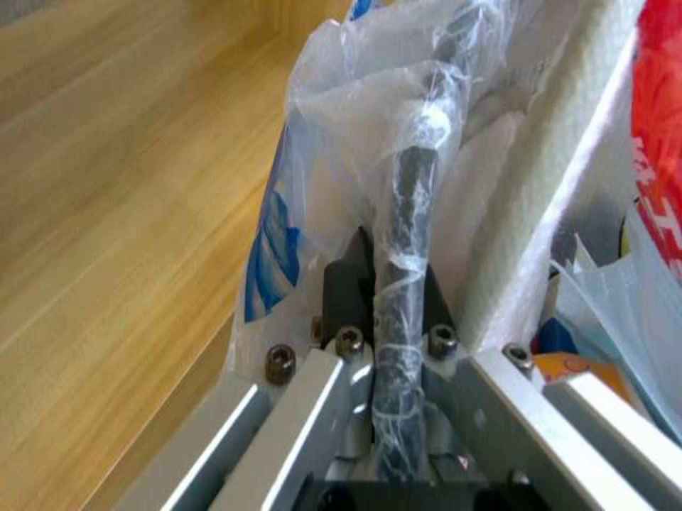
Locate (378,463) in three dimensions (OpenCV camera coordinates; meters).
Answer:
(0.010, 0.042, 0.093)

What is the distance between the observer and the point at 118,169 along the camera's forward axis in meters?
0.371

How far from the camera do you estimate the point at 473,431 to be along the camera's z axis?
0.087 m

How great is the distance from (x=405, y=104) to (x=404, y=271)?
0.123ft

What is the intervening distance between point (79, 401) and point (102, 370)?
0.074ft

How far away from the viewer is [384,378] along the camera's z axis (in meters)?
0.093

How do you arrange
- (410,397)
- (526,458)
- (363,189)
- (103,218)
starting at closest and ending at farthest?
(526,458) < (410,397) < (363,189) < (103,218)

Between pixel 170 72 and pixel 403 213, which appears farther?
pixel 170 72

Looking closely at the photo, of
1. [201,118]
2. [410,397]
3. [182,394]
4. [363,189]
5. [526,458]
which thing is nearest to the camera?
[526,458]

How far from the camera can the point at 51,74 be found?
404 millimetres

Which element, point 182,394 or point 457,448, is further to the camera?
point 182,394

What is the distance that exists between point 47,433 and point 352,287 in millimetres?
295

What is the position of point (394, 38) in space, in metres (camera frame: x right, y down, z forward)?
(0.018, -0.054, 0.115)

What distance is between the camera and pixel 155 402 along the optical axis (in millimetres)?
290

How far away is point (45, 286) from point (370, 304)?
13.40 inches

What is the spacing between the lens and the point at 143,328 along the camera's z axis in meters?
0.311

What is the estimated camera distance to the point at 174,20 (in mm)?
481

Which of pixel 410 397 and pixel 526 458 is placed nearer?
pixel 526 458

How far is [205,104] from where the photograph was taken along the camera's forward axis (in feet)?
1.415

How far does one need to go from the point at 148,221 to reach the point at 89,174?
78 mm

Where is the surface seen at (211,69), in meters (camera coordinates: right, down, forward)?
(-0.170, -0.183, 0.457)

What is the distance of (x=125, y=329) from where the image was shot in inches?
12.12
